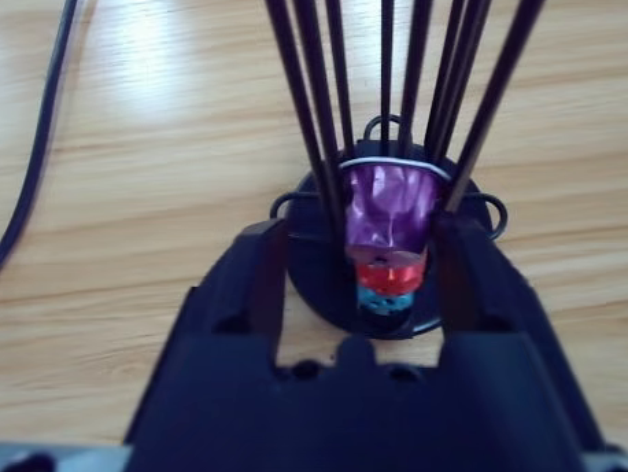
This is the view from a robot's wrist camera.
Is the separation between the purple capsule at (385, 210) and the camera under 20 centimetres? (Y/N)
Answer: Y
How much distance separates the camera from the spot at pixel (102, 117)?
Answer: 27.0 centimetres
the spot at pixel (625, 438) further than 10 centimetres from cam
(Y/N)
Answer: Y
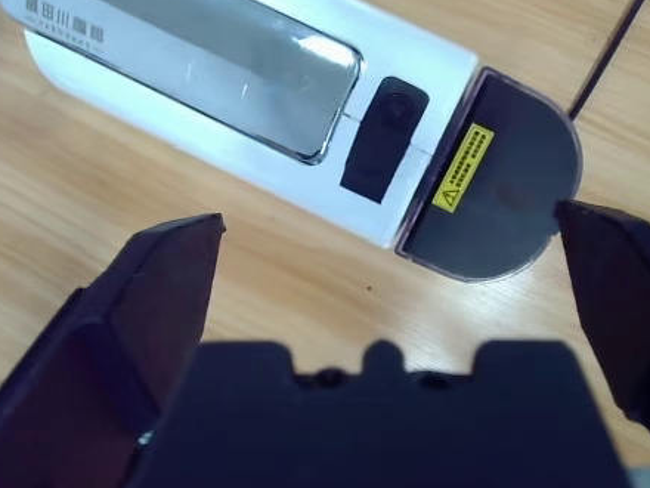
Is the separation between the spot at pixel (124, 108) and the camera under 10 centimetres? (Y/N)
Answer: N
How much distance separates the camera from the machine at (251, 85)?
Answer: 18.2 centimetres
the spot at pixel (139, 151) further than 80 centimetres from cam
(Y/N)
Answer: N
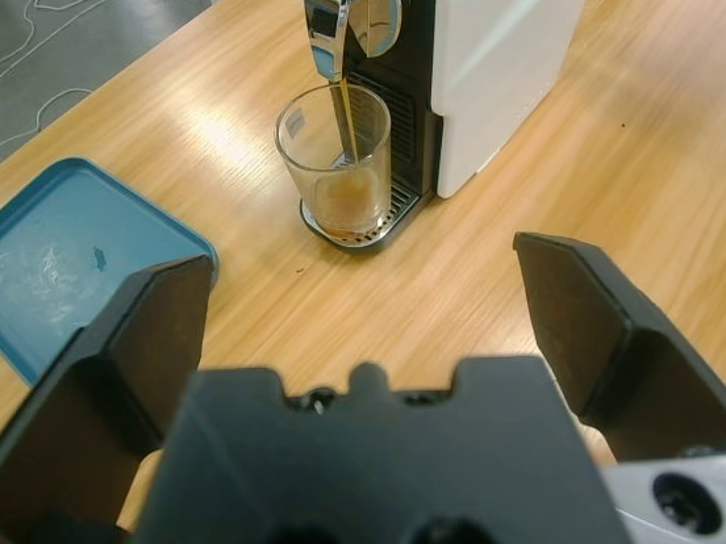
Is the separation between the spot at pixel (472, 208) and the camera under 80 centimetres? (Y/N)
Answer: Y
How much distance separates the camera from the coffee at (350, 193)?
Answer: 26.0 centimetres
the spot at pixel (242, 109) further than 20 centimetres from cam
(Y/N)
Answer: Y
